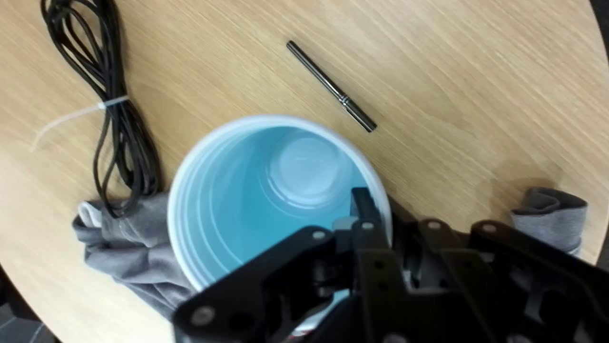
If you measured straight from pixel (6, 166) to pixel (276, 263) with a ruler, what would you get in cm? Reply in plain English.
Measured in 3D, the distance from pixel (6, 166) to pixel (276, 263) is 65 centimetres.
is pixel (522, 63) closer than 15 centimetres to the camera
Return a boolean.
False
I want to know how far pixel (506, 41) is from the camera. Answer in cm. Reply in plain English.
From where the picture was taken, pixel (506, 41) is about 34 centimetres away.
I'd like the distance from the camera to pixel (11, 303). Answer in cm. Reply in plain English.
From the viewpoint of this photo, pixel (11, 303) is 101 centimetres away.
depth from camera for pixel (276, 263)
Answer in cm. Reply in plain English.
The distance from the camera to pixel (276, 263) is 10 centimetres.
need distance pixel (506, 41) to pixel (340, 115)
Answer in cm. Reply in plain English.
distance from pixel (506, 41) to pixel (340, 115) is roughly 18 centimetres
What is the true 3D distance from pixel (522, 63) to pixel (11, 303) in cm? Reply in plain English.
Pixel (11, 303) lies at a distance from pixel (522, 63) of about 134 centimetres.
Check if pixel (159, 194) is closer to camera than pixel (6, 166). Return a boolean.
True
